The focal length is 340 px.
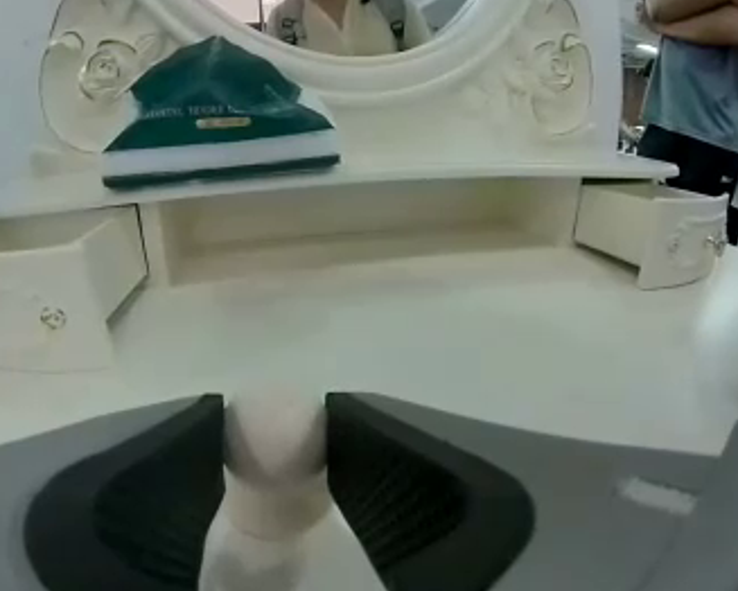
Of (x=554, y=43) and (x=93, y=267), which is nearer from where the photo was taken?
(x=93, y=267)

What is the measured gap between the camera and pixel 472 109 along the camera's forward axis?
36.0 cm

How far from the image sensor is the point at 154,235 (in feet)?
0.741

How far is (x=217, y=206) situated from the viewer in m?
0.316

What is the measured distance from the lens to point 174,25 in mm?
214

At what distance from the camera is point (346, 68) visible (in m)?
0.288

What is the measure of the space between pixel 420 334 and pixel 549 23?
41.5 cm

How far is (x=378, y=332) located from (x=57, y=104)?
36.5 cm

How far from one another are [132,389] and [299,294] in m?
0.138

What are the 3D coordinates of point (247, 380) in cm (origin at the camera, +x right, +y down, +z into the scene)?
(-6.2, 4.7, 17.3)

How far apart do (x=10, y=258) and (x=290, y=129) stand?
181 millimetres

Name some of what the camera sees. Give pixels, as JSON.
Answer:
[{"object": "cream-white slim bottle", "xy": [276, 562]}]

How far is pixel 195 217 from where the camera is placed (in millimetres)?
309

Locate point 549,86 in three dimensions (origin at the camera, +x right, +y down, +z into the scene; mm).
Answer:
(230, -233, 359)

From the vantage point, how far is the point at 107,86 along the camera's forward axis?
8.36 inches

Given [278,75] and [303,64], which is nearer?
[278,75]

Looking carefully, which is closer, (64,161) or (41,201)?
(41,201)

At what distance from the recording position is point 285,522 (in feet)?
0.360
